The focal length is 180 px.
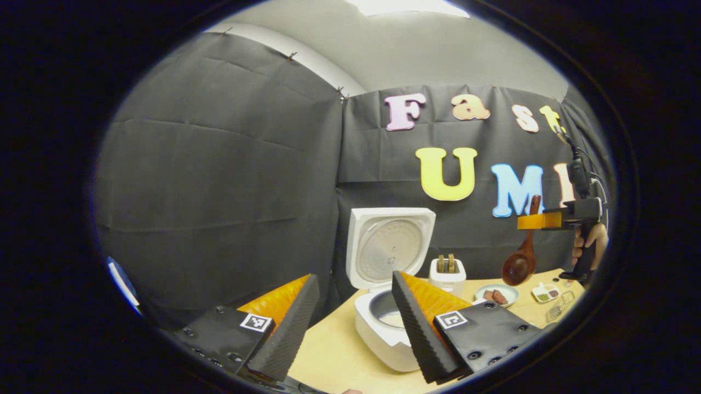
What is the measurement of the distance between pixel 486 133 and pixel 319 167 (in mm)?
1098

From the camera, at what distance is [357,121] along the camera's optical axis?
4.171ft

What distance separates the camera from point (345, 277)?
102.6cm

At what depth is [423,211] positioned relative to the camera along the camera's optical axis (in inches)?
18.70

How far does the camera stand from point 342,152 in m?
1.272

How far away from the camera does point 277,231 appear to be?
74.9 cm

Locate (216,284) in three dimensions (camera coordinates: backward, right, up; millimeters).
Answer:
(-447, -519, -375)

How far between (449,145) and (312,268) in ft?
3.767

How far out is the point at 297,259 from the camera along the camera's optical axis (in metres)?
0.814

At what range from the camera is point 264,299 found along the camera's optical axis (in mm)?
91

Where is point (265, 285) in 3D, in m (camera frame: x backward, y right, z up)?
(-0.634, -0.384, -0.444)

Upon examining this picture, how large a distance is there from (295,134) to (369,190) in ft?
1.919

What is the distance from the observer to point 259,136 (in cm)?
69.2

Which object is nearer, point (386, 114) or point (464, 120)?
point (464, 120)

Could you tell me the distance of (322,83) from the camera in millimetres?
1151

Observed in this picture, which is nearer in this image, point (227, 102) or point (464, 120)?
point (227, 102)

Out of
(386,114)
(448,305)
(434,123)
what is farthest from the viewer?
(386,114)

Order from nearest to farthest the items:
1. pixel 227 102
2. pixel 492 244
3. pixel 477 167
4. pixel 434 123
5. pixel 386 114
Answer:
pixel 227 102 < pixel 492 244 < pixel 477 167 < pixel 434 123 < pixel 386 114

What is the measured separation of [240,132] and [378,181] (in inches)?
32.66

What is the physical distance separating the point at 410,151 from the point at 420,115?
1.132 feet

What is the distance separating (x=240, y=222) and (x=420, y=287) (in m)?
0.698

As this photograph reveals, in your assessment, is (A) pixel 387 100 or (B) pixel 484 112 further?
(A) pixel 387 100

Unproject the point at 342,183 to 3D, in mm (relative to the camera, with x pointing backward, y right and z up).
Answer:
(-1176, -59, 122)
